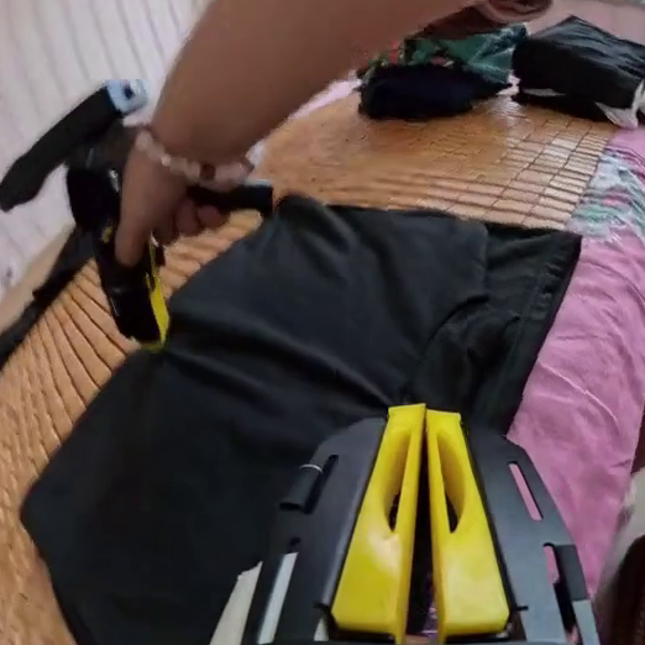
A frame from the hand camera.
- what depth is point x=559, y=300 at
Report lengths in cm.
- 25.4 cm
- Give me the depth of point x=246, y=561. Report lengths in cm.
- 19.3 cm
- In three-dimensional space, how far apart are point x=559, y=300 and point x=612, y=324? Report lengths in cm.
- 5.2 cm
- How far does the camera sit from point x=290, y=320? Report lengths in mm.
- 341 mm
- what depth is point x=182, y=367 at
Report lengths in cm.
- 34.9 cm
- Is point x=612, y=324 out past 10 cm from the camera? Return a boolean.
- true
